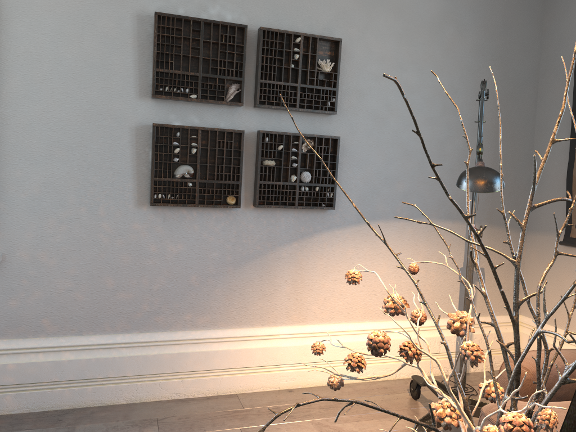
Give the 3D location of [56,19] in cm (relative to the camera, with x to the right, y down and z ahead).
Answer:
(-111, -92, 238)

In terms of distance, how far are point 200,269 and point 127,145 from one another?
2.45 ft

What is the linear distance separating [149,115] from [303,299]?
1.32 meters

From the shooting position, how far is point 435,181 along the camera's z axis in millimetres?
3100

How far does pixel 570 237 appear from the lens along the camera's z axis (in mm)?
2988

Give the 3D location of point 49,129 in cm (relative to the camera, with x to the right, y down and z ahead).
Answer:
(-115, -40, 241)

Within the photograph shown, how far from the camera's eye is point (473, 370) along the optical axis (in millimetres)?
3245

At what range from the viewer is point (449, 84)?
308 cm

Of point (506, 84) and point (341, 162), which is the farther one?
point (506, 84)

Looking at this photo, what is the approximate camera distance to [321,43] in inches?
109

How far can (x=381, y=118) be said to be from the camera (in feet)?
9.69

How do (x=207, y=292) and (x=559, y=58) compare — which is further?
(x=559, y=58)

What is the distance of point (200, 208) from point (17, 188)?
88 centimetres

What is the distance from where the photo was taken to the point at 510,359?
6.41 feet

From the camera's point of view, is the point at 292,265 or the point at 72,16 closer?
the point at 72,16

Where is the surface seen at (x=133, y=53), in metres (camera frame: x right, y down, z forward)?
(-0.77, -0.80, 2.50)

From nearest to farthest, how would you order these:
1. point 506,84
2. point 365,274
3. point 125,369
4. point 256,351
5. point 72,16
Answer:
1. point 72,16
2. point 125,369
3. point 256,351
4. point 365,274
5. point 506,84

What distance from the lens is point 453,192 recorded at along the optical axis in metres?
3.15

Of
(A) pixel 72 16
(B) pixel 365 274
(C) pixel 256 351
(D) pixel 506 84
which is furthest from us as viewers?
(D) pixel 506 84

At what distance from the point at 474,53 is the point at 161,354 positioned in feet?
8.44

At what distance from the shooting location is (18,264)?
94.8 inches

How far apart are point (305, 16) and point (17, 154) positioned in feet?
5.41

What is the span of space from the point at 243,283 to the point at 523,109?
2.14 meters
